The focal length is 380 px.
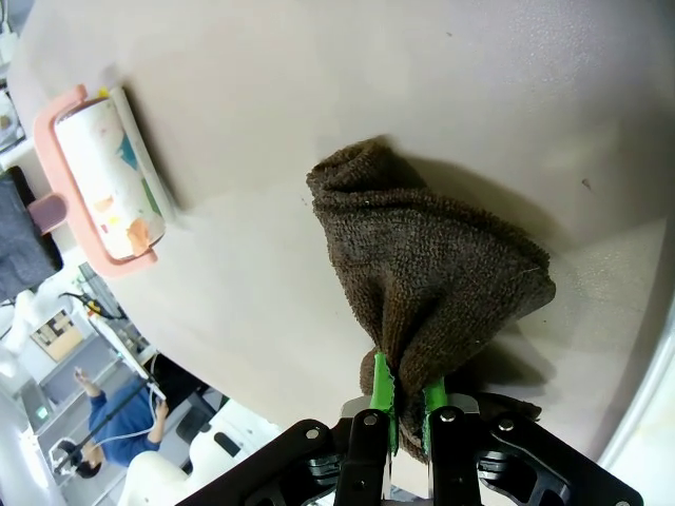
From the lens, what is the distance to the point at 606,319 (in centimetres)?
11.7

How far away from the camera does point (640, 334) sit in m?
0.110

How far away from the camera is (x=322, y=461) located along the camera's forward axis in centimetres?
9.1

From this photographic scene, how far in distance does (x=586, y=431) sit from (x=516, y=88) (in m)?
0.169

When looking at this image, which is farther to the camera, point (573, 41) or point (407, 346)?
point (407, 346)

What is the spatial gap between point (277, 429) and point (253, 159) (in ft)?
2.152

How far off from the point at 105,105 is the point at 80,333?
2.921 m

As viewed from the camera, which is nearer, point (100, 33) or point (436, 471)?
point (436, 471)

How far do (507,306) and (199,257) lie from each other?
0.240m

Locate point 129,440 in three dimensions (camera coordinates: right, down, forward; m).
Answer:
(-1.252, 1.082, 1.981)

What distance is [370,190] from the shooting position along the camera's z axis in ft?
0.433

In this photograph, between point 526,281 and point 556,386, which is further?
point 556,386

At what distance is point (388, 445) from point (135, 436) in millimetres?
2492

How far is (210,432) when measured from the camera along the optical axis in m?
0.663

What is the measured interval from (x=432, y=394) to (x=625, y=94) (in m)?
0.106

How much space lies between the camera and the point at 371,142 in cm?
13.4

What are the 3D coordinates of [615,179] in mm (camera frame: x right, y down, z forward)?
(83, -25, 90)

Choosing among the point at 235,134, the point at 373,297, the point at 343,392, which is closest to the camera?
the point at 373,297

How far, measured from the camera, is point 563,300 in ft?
0.412

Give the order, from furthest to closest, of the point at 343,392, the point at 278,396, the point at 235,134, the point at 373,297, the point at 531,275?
the point at 278,396 > the point at 343,392 > the point at 235,134 > the point at 373,297 > the point at 531,275

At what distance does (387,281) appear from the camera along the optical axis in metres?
0.125

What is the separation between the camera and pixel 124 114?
0.210 metres

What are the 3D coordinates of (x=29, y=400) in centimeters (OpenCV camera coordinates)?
(-409.4, 182.7, 381.2)
